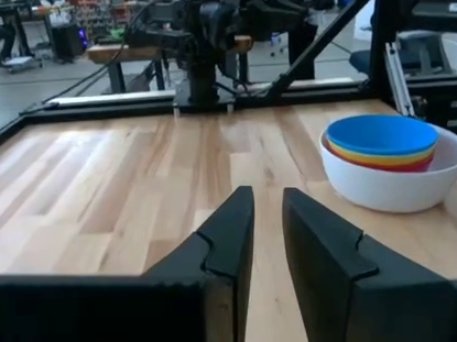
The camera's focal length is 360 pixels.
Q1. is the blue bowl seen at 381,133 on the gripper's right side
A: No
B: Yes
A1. B

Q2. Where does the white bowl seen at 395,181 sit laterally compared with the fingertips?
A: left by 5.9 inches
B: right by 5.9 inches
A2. B

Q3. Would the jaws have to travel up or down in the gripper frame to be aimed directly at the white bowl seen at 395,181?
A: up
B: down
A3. B

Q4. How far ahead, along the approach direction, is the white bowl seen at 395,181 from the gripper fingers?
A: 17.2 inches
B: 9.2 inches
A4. B

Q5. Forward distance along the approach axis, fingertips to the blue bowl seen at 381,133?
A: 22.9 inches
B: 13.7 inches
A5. B

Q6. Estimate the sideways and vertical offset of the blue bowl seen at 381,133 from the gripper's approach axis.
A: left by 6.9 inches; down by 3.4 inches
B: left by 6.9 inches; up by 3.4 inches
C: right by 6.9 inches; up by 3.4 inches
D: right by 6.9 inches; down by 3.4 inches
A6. D

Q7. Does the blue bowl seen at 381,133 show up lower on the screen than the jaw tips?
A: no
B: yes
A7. A

